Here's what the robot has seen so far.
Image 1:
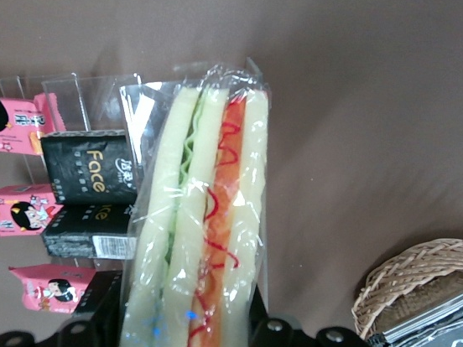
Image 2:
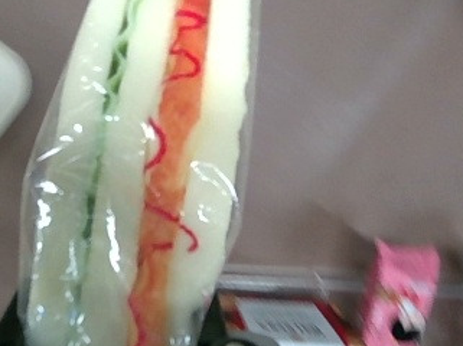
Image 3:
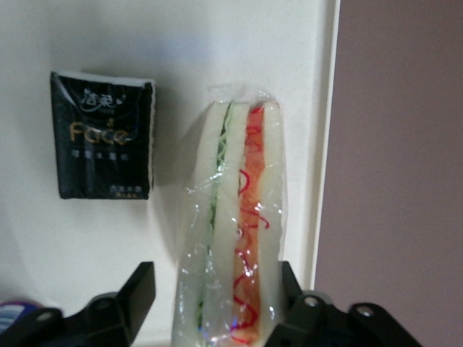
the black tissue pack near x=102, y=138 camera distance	15.8 cm
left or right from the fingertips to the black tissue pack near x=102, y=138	left
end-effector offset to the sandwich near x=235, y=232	right 1.0 cm, up 2.8 cm, back 1.6 cm
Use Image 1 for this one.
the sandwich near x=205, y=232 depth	14.0 cm
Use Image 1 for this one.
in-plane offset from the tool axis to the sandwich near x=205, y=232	right 0.8 cm, up 3.3 cm
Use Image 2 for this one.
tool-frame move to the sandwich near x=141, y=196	right 0.6 cm, up 3.4 cm, back 1.3 cm
